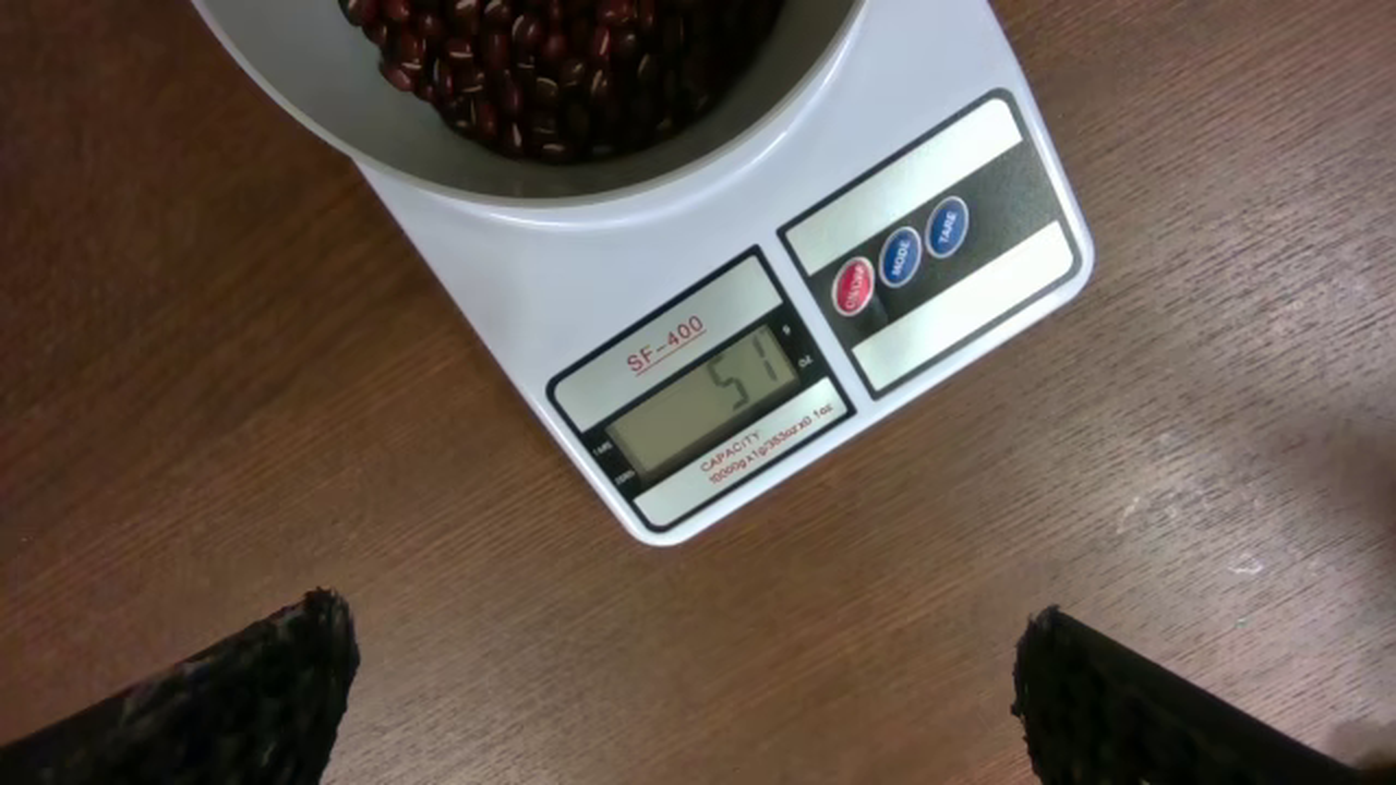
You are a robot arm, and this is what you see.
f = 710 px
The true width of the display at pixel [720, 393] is 18 mm.
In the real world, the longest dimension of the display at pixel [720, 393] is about 52 mm.
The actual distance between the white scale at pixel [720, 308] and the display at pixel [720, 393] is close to 24 mm.
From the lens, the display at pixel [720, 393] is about 195 mm away.
